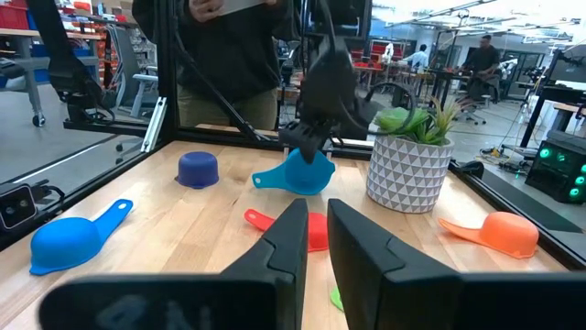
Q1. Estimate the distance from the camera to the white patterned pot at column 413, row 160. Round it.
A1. 48 centimetres

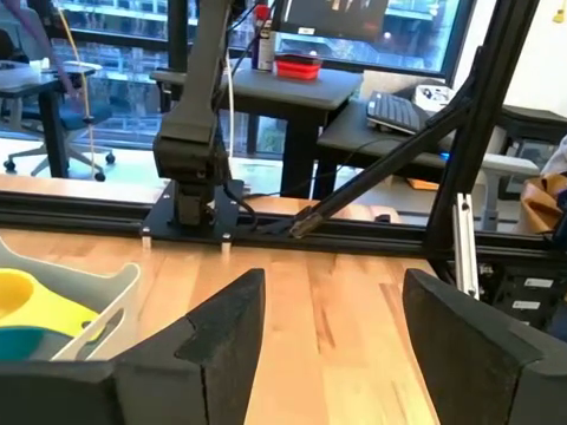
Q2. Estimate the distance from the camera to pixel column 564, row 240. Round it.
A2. 59 centimetres

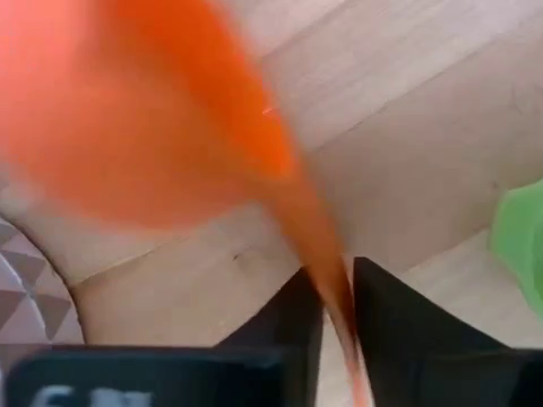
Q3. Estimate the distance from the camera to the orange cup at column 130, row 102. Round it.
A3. 12 centimetres

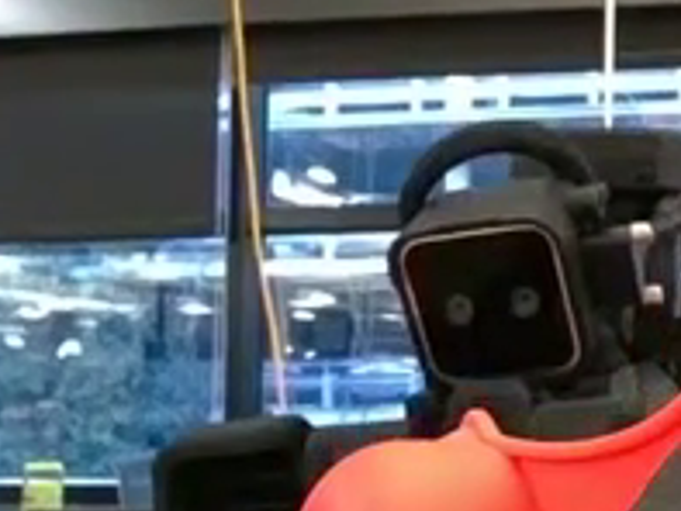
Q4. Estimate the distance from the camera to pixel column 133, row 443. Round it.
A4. 372 centimetres

